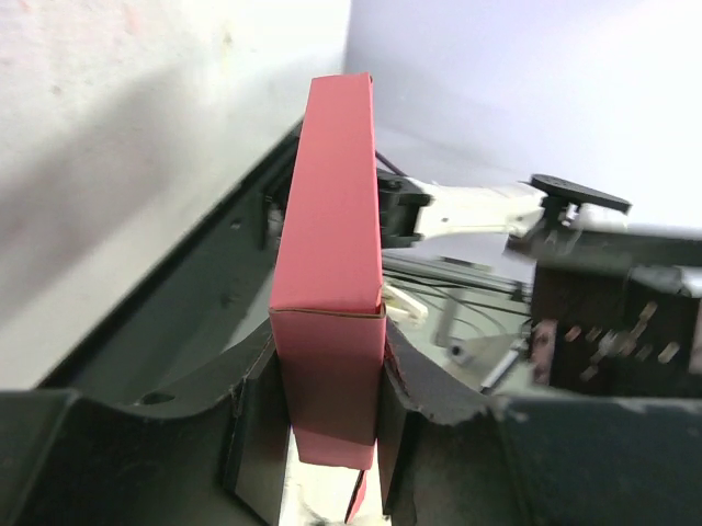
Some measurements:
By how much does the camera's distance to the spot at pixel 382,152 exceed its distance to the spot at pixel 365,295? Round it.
70 cm.
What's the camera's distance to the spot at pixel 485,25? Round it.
66 cm.
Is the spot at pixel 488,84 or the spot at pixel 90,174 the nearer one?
The spot at pixel 90,174.
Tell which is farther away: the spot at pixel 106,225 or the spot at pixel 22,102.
The spot at pixel 106,225.
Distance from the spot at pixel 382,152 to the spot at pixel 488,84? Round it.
21 cm.
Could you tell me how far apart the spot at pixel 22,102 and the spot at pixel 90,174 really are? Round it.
4 cm.
